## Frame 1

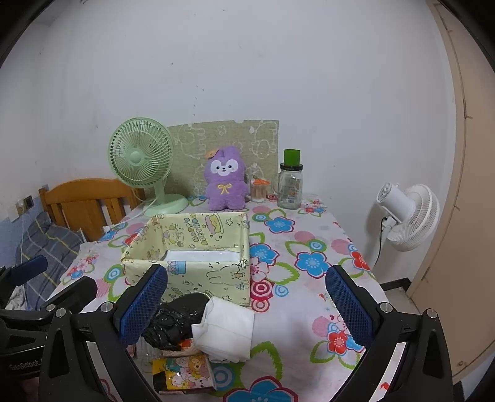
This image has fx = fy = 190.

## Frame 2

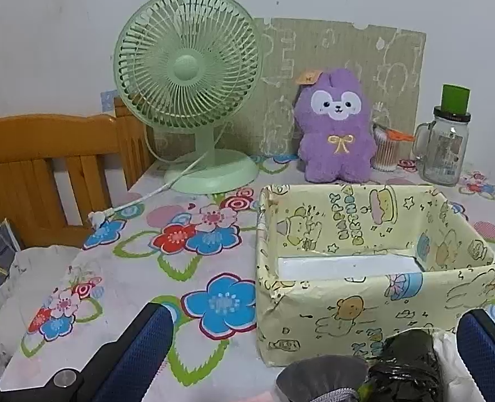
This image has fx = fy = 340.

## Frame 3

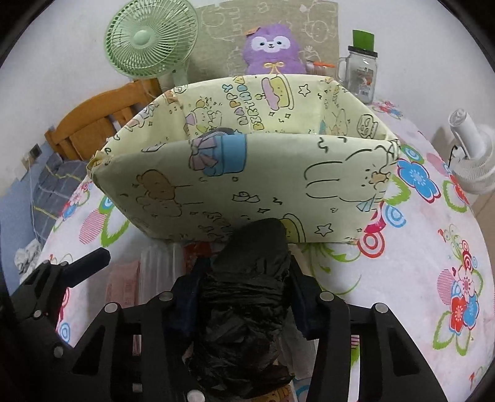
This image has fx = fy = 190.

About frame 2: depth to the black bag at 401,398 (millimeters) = 170
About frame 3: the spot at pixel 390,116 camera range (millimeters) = 294
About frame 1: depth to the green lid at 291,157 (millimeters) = 541
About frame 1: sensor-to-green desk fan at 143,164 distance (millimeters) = 465
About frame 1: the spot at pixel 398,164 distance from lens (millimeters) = 642
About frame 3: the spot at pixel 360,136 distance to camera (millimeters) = 104
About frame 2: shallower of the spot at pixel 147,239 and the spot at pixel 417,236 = spot at pixel 417,236
